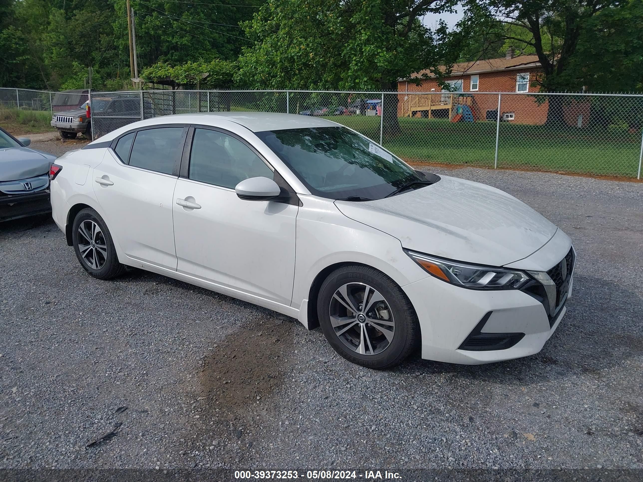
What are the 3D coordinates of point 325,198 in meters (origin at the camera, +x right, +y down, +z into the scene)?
(0.03, -0.30, 3.77)

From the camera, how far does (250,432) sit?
2990mm

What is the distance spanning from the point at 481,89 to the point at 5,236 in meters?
41.6

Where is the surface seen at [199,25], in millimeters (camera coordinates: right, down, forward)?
(-10702, -18896, 47562)

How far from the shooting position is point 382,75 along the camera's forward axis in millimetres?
19531

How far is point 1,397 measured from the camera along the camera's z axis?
334 cm

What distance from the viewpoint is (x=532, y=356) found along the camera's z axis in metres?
3.82

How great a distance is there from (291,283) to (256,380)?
709 millimetres

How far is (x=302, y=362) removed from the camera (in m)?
3.77

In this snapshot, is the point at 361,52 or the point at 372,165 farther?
the point at 361,52

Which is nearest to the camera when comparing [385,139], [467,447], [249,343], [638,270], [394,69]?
[467,447]

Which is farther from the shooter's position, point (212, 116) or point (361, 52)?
point (361, 52)

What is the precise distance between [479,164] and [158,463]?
13.4m

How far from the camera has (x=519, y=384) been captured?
347 cm

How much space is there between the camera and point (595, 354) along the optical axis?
3836mm

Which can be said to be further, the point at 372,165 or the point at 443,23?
the point at 443,23

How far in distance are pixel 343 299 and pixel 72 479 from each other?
1.84 meters

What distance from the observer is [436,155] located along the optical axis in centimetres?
1623

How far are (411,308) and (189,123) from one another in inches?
102

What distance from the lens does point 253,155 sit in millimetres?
4156

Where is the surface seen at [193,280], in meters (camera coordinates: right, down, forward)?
(-1.06, 0.33, 4.52)

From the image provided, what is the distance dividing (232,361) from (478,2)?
21769mm

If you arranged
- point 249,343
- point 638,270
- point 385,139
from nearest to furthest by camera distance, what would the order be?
point 249,343 → point 638,270 → point 385,139
